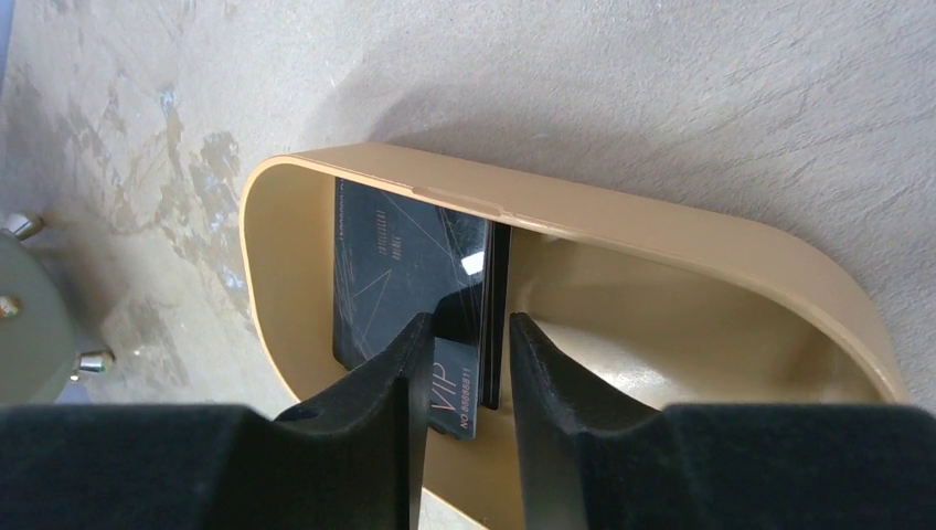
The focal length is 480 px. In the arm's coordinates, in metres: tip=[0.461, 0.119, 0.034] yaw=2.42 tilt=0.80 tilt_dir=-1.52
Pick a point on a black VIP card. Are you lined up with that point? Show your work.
Black VIP card: pixel (414, 267)
Where the gripper would land if it went straight down: (471, 321)
Gap right in the picture ≈ -0.017 m
Gap up in the picture ≈ 0.016 m
Picture right, in the arm's axes = (cos(yaw), sin(yaw)) = (cos(2.42), sin(2.42)) = (-0.751, 0.661)
Picture up, in the arm's axes = (-sin(yaw), cos(yaw)) = (-0.661, -0.751)
Move = gap right * picture right + gap up * picture up = -0.017 * (-0.751, 0.661) + 0.016 * (-0.661, -0.751) = (0.002, -0.023) m
New position = tip + move = (0.461, 0.119) + (0.002, -0.023) = (0.463, 0.096) m
Length of the move = sqrt(0.002^2 + (-0.023)^2) = 0.023 m
Lined up (within 0.02 m)? 0.023 >= 0.02, so no
